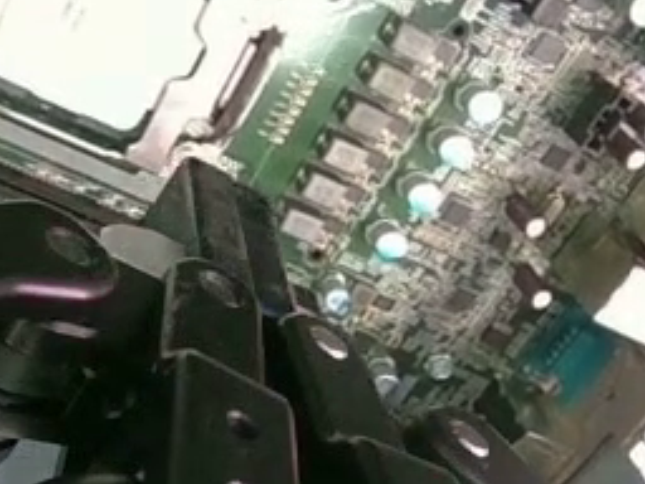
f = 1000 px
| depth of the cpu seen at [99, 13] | 22.0 centimetres |
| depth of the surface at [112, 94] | 23.0 centimetres |
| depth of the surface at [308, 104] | 24.9 centimetres |
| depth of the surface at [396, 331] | 28.7 centimetres |
